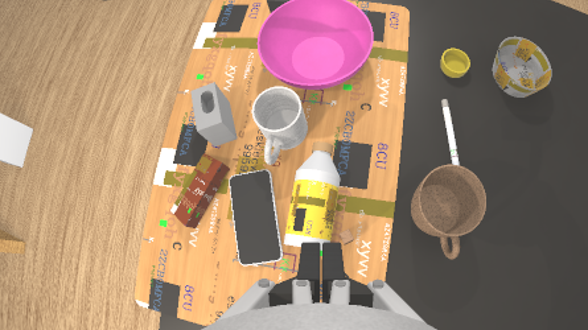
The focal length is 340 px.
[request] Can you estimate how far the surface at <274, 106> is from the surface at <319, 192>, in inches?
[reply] ~6.5 inches.
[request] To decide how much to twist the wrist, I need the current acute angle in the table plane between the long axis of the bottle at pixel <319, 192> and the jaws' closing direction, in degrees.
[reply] ~81 deg.
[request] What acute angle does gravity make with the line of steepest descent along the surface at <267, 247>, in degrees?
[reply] ~90 deg.
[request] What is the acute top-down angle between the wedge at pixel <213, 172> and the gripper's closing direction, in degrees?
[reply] ~61 deg.
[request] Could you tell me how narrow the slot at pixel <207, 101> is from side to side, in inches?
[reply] ~0.8 inches.
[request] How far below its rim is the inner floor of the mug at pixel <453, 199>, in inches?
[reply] ~3.4 inches.
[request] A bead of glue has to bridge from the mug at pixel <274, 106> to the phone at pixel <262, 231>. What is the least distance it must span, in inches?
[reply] ~0.8 inches.
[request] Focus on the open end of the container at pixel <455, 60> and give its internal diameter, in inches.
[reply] ~1.8 inches.
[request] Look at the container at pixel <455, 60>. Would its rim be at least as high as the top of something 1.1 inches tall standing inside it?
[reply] No.
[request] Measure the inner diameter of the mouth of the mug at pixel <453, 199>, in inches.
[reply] ~3.5 inches.
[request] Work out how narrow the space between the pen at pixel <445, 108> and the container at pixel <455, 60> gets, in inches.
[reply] ~1.9 inches.
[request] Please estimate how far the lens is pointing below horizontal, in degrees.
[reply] ~72 deg.
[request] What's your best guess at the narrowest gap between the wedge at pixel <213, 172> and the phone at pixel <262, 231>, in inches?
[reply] ~0.4 inches.
